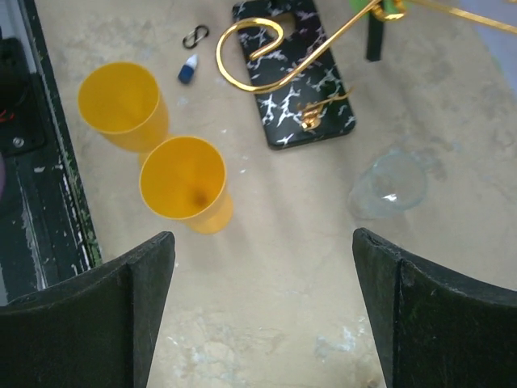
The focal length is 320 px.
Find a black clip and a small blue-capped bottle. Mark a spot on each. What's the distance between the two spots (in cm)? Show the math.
Black clip: at (202, 31), depth ~ 53.0 cm
Small blue-capped bottle: at (186, 74), depth ~ 49.4 cm
Gap across the image ~ 8.9 cm
Depth gap = 53.0 - 49.4 = 3.6 cm
Total distance = sqrt(gap across the image**2 + depth gap**2) = sqrt(8.9**2 + 3.6**2) = 9.6 cm
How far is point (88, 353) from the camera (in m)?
0.08
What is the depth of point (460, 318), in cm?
6.6
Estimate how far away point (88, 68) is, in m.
0.51
